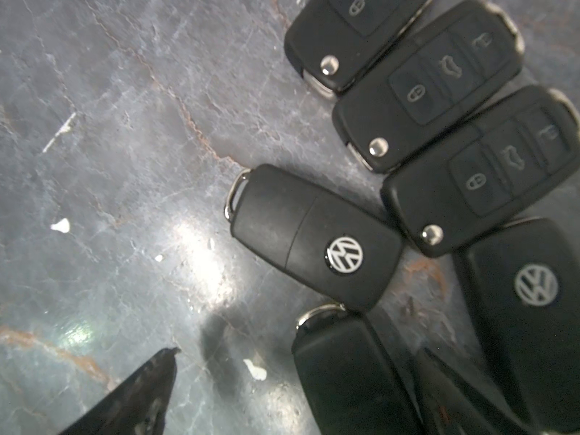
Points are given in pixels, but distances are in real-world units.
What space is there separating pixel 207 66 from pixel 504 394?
17.0 centimetres

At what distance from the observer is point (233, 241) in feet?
0.358

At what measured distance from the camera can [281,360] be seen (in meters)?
0.105

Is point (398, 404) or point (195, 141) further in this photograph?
point (195, 141)

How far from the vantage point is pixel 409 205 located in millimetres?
82

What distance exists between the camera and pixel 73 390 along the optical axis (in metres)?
0.121

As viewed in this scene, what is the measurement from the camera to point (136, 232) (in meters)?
0.117

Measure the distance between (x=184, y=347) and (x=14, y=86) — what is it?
0.510 ft

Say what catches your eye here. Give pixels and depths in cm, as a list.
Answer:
- table (104, 169): 12.1 cm
- car keys (315, 241): 8.7 cm

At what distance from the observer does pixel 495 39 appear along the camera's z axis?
8.1 centimetres

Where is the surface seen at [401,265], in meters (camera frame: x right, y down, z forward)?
(0.045, 0.018, 0.098)

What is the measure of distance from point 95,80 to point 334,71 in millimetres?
120

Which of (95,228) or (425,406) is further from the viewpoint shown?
(95,228)

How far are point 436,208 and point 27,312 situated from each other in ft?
0.638

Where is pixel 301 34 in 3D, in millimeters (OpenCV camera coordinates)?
(4, -63, 90)

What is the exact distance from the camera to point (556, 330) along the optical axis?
0.076 m

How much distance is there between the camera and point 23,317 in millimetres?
126
